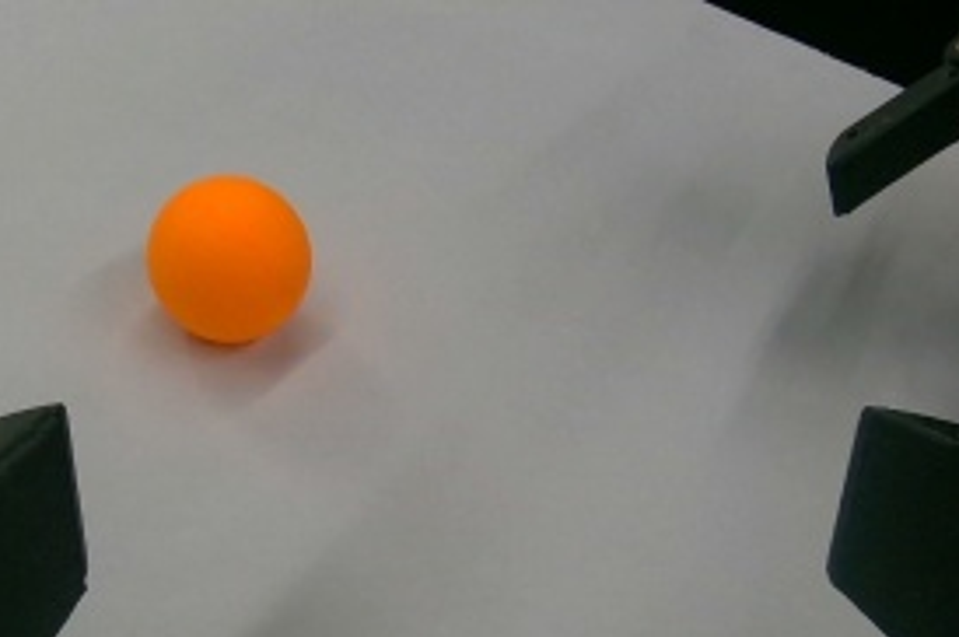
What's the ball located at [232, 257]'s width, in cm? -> Around 3.8 cm, I'd say.
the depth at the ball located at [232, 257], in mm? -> That's 174 mm.
